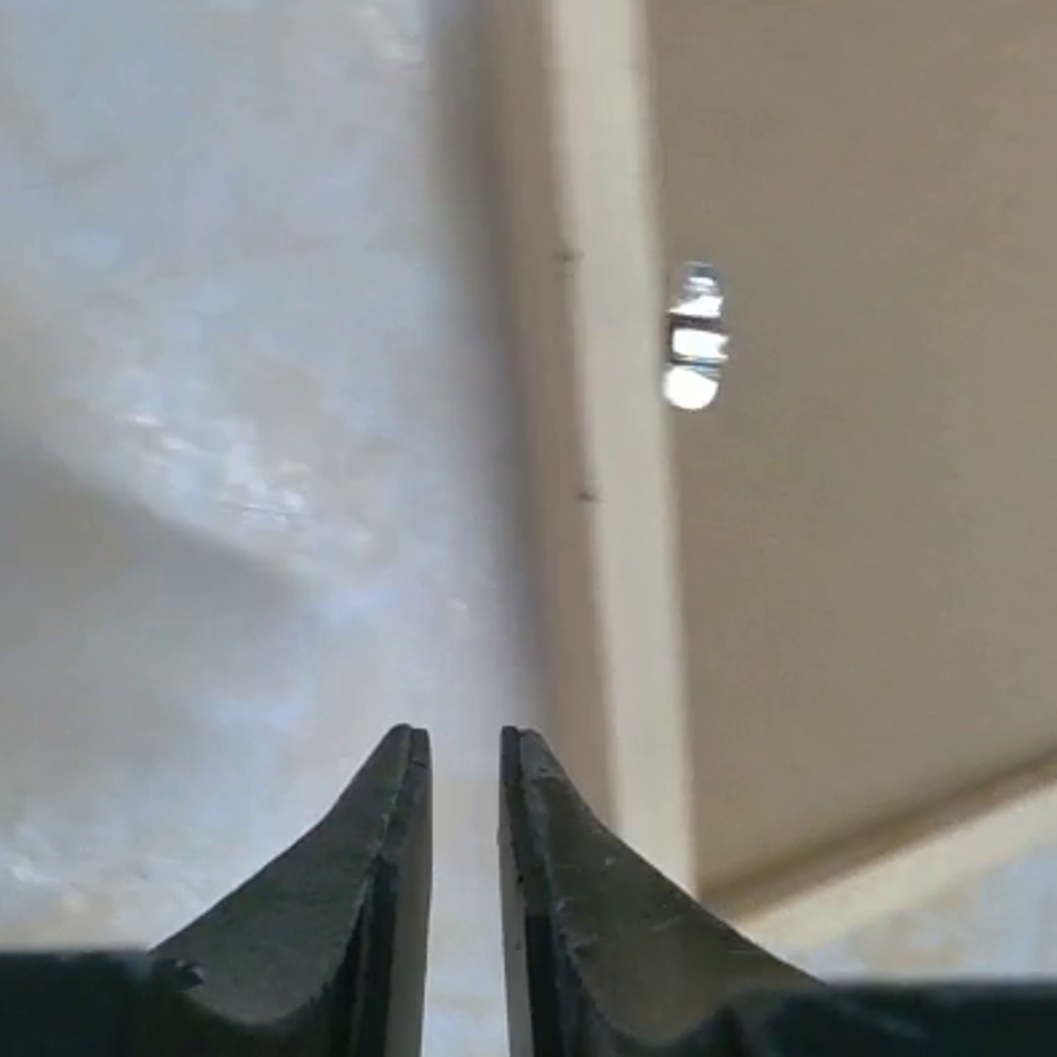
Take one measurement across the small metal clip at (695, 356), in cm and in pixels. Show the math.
Real size ≈ 2.5 cm
Edge pixels: (693, 409), (699, 263)
Apparent size = √((699 - 693)² + (409 - 263)²) = 146 px
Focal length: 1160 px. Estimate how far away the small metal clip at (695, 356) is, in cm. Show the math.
Distance = focal length · real size / apparent size = 1160 · 2.5 / 146 = 19.9 cm
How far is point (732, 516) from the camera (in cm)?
21.3
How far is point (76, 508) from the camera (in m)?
0.16
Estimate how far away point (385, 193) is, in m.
0.17
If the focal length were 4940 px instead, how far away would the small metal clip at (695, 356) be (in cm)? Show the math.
Distance = focal length · real size / apparent size = 4940 · 2.5 / 146 = 84.6 cm
